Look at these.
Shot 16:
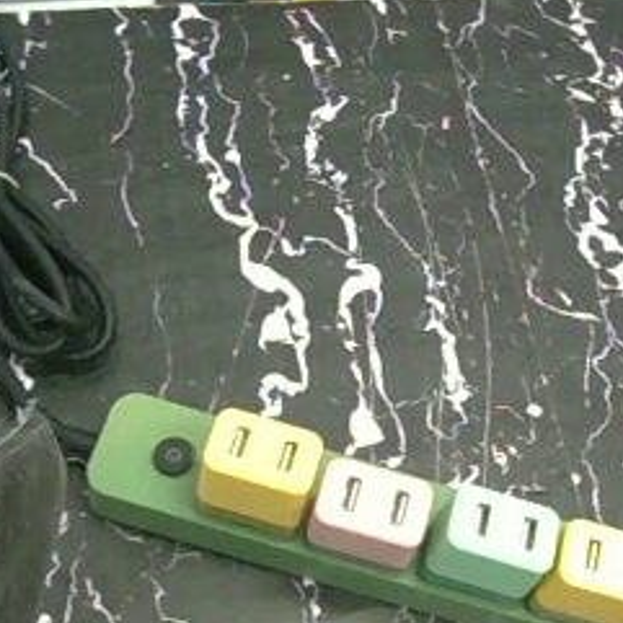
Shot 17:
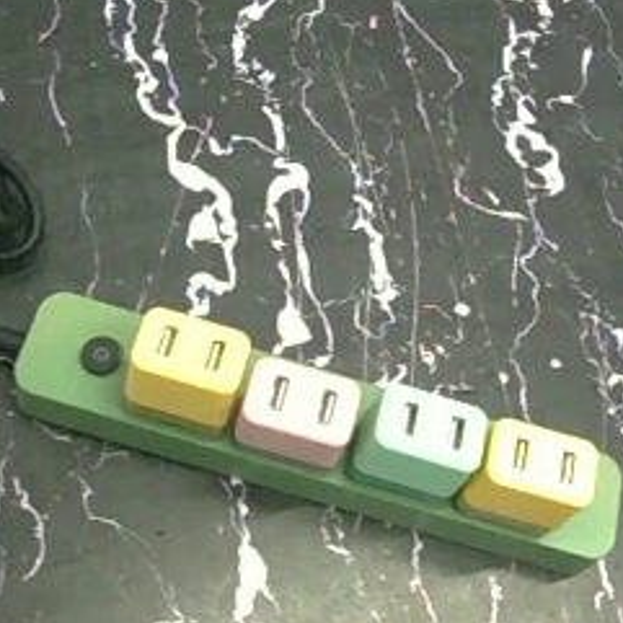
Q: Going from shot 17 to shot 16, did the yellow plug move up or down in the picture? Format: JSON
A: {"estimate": "down"}
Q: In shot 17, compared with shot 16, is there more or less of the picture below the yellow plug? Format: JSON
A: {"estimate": "more"}
